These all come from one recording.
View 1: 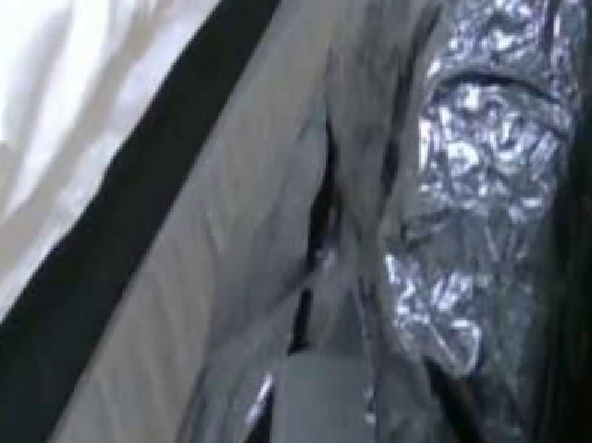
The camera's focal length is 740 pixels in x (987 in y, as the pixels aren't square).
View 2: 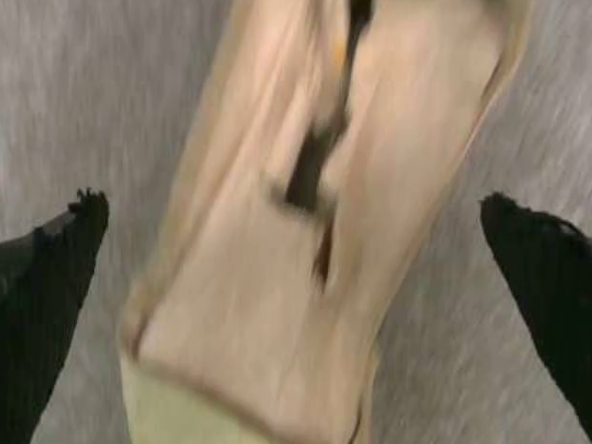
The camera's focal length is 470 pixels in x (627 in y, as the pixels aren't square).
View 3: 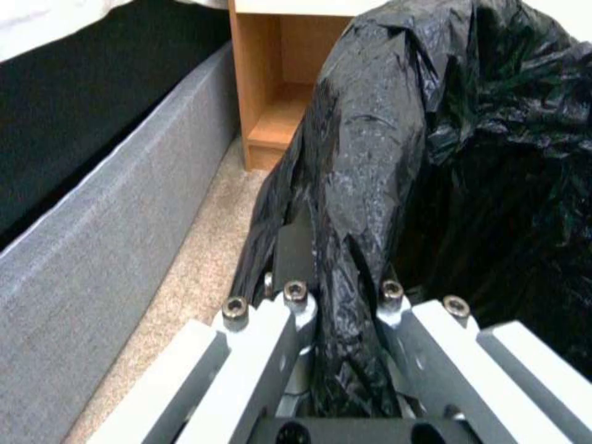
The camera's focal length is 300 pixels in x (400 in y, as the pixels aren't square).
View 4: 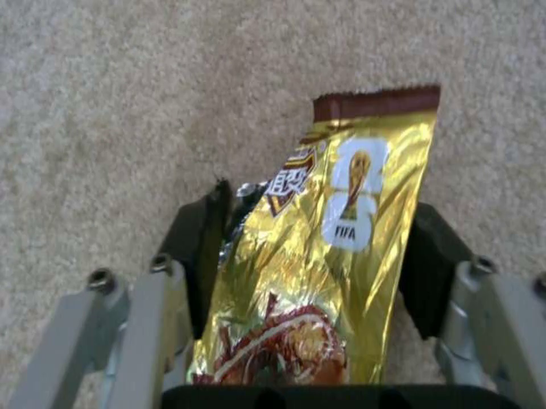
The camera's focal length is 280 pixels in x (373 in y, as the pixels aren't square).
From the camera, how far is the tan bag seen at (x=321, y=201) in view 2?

13.9 cm

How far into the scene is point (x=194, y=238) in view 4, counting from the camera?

9.4 cm

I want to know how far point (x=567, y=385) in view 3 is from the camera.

6.5 cm

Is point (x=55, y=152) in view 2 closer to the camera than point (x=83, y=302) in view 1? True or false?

true

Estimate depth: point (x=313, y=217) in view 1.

15.8 cm

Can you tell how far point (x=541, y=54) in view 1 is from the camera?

12.2 cm

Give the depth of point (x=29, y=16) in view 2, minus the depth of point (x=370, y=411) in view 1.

7.2 cm

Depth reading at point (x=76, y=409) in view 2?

18.4 cm

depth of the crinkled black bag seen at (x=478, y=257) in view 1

11.0 cm

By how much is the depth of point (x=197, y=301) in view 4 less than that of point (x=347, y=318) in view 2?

5.3 cm

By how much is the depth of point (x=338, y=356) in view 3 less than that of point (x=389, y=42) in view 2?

4.6 cm

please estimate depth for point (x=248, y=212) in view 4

12.2 cm

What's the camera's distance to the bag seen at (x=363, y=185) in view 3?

10.5 cm

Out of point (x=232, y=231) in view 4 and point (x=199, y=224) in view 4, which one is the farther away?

point (x=232, y=231) in view 4

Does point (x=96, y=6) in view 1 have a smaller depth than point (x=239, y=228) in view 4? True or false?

false

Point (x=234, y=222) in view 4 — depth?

12.4 cm

